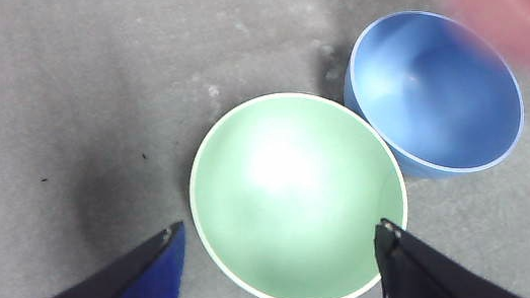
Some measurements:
quick one: does the blue bowl @ 439,95 move right or left to get to the green bowl @ 295,181? Answer in JSON.
Answer: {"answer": "left"}
Which way in the image, up or down, should the robot move the green bowl @ 295,181 to put it at the blue bowl @ 439,95? Answer in JSON.
Answer: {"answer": "up"}
If the gripper travels 5 inches the way it's pointing, do its fingertips pass the point level with the blue bowl @ 439,95? Answer in JSON.
Answer: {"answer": false}
